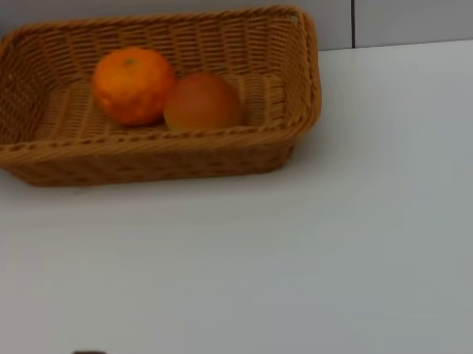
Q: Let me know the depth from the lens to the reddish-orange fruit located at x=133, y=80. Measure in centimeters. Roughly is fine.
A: 55 cm
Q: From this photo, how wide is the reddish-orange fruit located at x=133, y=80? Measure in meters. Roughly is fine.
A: 0.07 m
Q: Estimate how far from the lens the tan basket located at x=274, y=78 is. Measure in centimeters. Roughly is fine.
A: 63 cm
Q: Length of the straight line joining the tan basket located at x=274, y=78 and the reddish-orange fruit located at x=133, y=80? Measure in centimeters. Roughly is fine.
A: 14 cm
